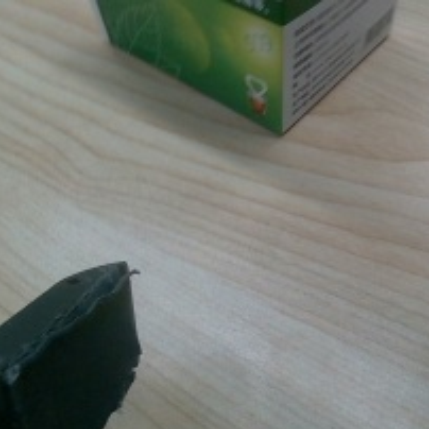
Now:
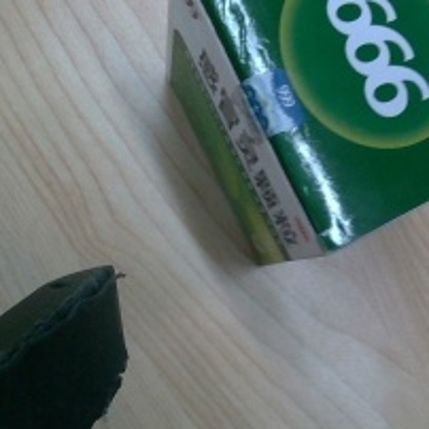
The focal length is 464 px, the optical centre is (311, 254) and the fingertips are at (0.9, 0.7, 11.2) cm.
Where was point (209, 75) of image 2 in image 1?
out of view
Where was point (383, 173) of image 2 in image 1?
out of view
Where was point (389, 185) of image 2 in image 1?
out of view
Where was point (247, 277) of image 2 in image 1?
[272, 150]
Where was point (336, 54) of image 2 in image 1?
out of view
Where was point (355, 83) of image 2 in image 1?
out of view
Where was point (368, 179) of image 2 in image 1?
out of view
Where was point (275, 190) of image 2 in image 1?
out of view
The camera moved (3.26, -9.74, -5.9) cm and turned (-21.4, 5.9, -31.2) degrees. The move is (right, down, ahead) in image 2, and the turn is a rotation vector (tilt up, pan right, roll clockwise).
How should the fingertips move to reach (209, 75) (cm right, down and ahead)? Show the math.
Match in image 1: out of view, so can't triangulate
Depth: about 13.0 cm
Right of the camera = (x - centre x) * depth / focal length = (209 - 311) * 13.0 / 464 = -2.9 cm
Down from the camera = (y - centre y) * depth / focal length = (75 - 254) * 13.0 / 464 = -5.0 cm
Offset = (right, down, depth) - fingertips = (-2.9, -5.0, 13.0) - (0.9, 0.7, 11.2) = (-3.8, -5.7, 1.8) cm
Between the fingers? no
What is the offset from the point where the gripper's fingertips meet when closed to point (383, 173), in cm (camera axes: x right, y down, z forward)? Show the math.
Match in image 1: out of view, so can't triangulate
Depth: about 12.0 cm
Right of the camera = (x - centre x) * depth / focal length = (383 - 311) * 12.0 / 464 = 1.9 cm
Down from the camera = (y - centre y) * depth / focal length = (173 - 254) * 12.0 / 464 = -2.1 cm
Offset = (right, down, depth) - fingertips = (1.9, -2.1, 12.0) - (0.9, 0.7, 11.2) = (1.0, -2.8, 0.8) cm
Between the fingers? no
